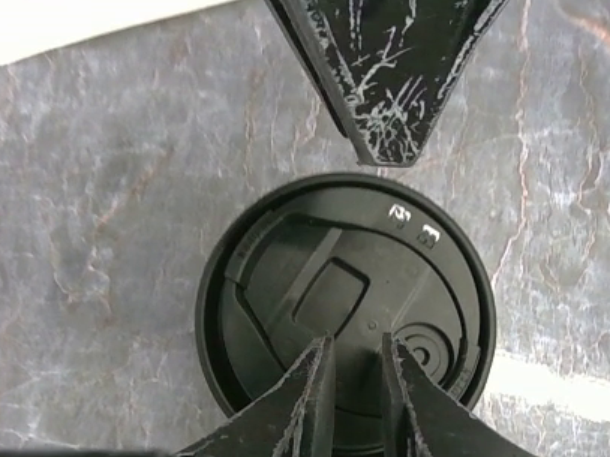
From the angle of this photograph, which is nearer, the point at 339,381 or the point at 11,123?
the point at 339,381

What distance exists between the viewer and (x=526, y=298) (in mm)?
266

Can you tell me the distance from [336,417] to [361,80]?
8.9 cm

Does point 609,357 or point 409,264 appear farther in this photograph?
point 609,357

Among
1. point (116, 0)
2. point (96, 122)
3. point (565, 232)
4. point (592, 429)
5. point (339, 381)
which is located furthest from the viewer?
point (116, 0)

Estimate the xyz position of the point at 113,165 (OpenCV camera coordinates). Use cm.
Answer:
(-9.0, -2.9, 29.1)

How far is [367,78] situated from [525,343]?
200 millimetres

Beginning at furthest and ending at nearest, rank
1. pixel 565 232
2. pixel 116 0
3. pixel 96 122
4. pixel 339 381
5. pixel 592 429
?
pixel 116 0 > pixel 96 122 > pixel 565 232 > pixel 592 429 > pixel 339 381

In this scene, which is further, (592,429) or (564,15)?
(564,15)

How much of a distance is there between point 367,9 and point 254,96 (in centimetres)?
21.7

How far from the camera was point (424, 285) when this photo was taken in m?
0.158

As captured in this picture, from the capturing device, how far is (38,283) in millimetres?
272

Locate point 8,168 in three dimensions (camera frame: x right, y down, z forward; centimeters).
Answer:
(-13.8, -2.7, 29.1)

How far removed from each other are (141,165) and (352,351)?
0.176 meters

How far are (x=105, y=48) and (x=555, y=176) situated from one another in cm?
23.5

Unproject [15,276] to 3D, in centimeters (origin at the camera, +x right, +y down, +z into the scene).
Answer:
(-12.8, 2.2, 27.4)

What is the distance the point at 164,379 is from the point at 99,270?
58 millimetres

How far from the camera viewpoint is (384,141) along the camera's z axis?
0.107 metres

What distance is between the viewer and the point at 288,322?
156 millimetres

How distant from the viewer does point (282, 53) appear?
311 millimetres

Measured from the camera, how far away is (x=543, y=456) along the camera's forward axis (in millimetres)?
242

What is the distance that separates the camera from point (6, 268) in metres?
0.275

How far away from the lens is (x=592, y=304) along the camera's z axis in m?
0.264
